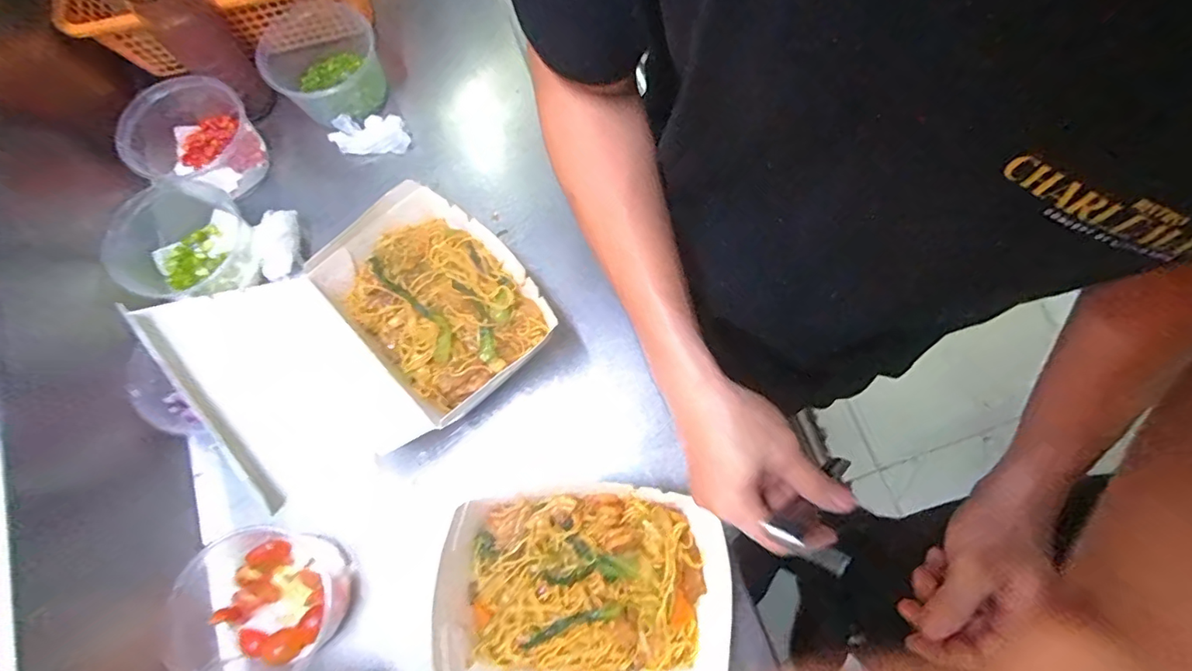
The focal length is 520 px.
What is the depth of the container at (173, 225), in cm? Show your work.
Edges: (101, 241), (251, 241)
True size ≈ 14.3 cm
Size in the image = 251 - 101 = 150 px
Depth = focal length × true size / size in the image = 520 × 14.3 / 150 = 49.6 cm
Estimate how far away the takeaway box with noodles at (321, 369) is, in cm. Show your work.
Edges: (193, 412), (516, 256)
True size ≈ 30.1 cm
Size in the image = √((516 - 193)² + (412 - 256)²) = 359 px
Depth = focal length × true size / size in the image = 520 × 30.1 / 359 = 43.6 cm
